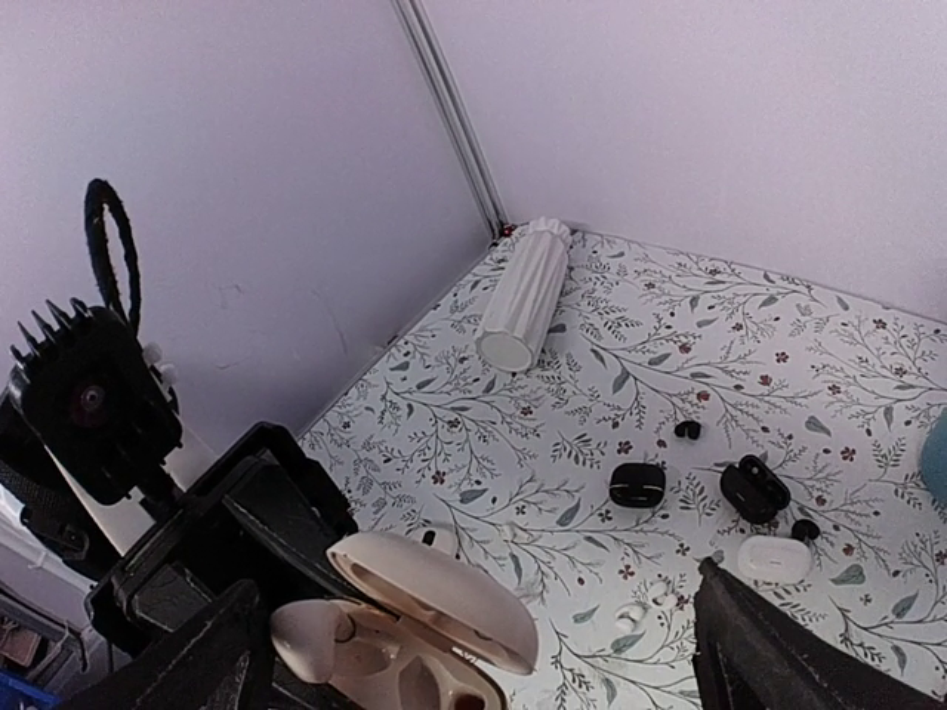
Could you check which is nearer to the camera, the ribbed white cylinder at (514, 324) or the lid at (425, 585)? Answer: Looks like the lid.
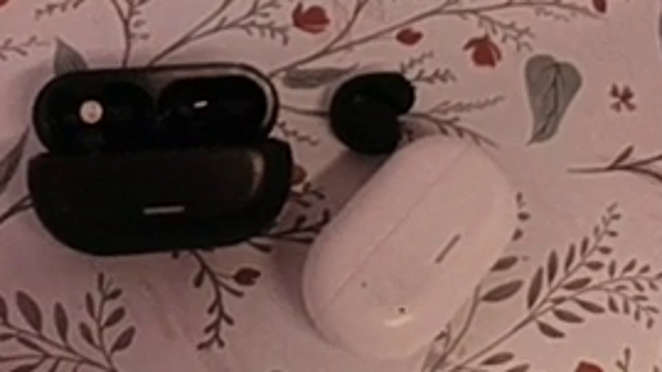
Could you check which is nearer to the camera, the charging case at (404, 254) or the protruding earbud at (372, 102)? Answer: Looks like the charging case.
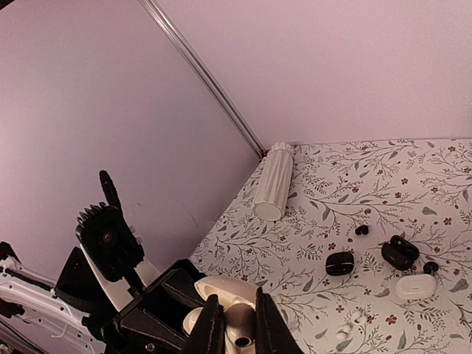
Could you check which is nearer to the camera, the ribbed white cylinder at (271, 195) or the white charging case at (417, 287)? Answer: Looks like the white charging case.
